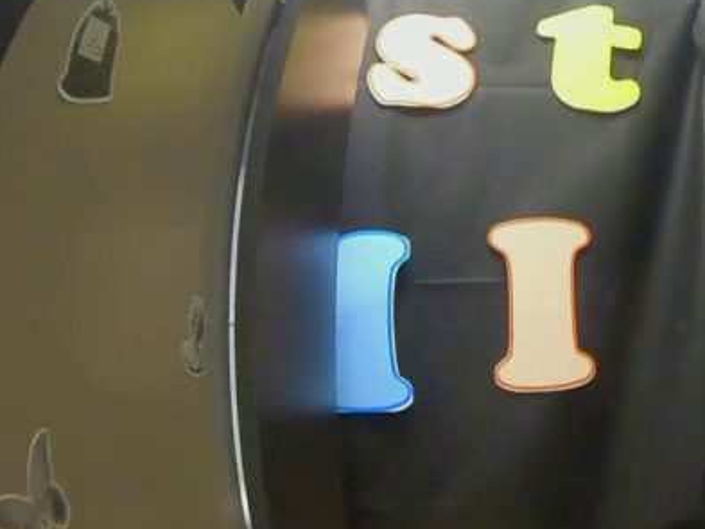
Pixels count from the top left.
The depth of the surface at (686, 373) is 79.8 centimetres.
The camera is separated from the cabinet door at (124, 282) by 27.4 centimetres.
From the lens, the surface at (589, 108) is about 93.1 centimetres away.
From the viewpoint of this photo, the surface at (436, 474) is 87.1 centimetres away.
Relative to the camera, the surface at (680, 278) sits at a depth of 83.9 centimetres.
